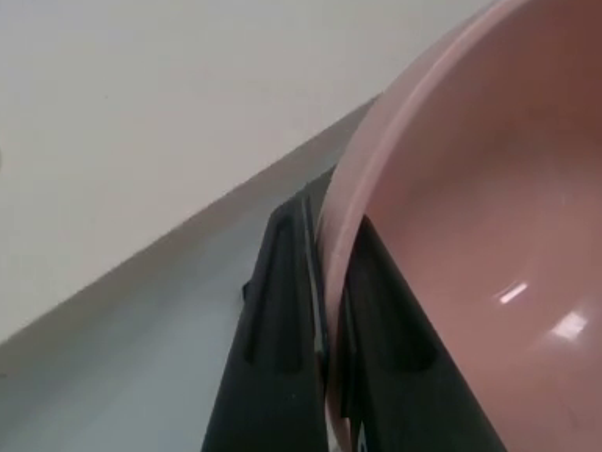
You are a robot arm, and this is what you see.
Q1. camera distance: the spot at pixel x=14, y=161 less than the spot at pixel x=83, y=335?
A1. no

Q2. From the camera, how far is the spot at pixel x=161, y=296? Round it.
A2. 0.26 m

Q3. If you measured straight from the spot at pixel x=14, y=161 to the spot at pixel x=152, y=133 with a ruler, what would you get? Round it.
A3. 0.08 m

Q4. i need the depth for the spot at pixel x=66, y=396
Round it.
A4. 0.24 m

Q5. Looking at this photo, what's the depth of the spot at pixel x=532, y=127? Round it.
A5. 0.15 m

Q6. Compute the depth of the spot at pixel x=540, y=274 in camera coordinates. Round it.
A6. 0.17 m

